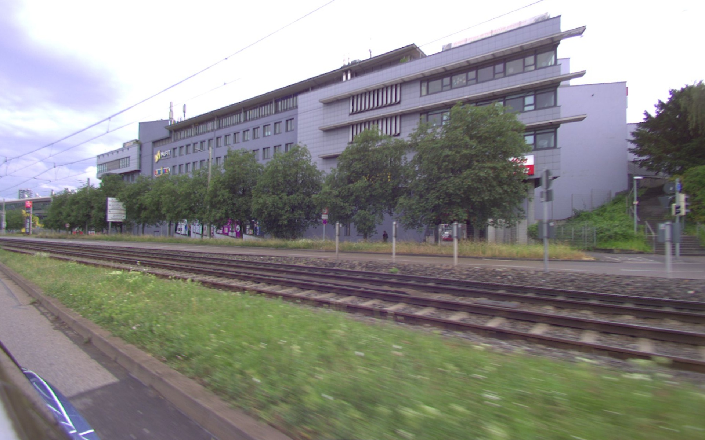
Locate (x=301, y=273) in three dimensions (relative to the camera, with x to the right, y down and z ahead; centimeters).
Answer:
(-150, 175, 1207)

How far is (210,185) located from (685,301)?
39.6 metres

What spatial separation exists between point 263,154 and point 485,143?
41.1 m

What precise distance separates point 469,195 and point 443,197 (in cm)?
267

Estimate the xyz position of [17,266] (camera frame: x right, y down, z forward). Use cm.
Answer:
(-1110, 157, 1235)

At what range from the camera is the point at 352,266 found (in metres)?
13.4

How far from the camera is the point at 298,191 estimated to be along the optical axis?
114 feet

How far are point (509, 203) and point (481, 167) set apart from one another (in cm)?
289

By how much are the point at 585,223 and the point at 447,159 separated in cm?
1669

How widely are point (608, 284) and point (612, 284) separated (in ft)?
0.26

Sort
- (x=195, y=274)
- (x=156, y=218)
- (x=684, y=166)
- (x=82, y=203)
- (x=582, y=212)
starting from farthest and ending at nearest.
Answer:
(x=82, y=203) → (x=156, y=218) → (x=582, y=212) → (x=684, y=166) → (x=195, y=274)

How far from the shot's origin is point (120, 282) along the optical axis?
8.00 m

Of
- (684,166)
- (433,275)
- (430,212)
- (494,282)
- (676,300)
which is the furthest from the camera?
(684,166)

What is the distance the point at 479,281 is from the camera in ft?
32.7

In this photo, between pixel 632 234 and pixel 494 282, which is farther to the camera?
pixel 632 234

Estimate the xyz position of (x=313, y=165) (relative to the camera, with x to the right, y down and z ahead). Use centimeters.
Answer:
(-367, -559, 3944)

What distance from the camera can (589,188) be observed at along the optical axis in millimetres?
40346

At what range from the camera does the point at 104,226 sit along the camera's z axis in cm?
6211

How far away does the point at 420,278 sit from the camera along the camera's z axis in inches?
437

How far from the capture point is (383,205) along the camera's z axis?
2879cm

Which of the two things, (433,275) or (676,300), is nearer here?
(676,300)

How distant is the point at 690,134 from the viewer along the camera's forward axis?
3132cm

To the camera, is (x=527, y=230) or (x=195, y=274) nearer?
(x=195, y=274)
